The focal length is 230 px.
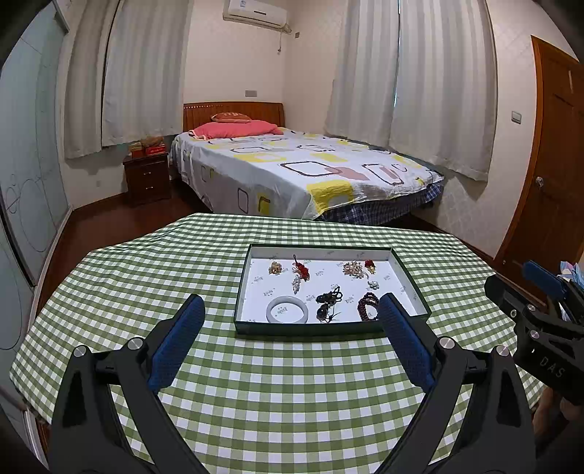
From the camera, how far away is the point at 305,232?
2.109 feet

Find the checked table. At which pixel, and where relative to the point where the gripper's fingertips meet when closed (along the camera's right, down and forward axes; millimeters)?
[110,277], offset (-404, 60, 240)

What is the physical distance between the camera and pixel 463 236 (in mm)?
1501

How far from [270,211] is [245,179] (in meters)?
0.222

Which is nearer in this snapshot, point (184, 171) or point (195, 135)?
point (184, 171)

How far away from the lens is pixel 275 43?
222.1 cm

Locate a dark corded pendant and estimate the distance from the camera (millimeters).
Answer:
(327, 303), 382 millimeters

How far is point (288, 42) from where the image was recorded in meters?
2.265

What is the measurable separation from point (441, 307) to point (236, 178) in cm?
96.8

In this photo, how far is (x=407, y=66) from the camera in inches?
51.60

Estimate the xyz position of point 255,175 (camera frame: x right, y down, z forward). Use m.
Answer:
(-0.155, -0.250, 0.913)

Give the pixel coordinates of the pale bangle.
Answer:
(287,309)

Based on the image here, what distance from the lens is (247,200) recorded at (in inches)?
39.05

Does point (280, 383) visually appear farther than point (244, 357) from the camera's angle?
No

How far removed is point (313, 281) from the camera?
17.29 inches

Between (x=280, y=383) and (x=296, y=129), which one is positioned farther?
(x=296, y=129)

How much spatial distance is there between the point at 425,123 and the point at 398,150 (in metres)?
0.376

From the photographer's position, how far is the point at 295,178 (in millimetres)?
788

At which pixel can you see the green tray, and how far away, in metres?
(329, 328), 0.315 metres

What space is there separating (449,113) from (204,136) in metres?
2.122

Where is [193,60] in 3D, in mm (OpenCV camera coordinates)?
(-1114, -1970, 1780)
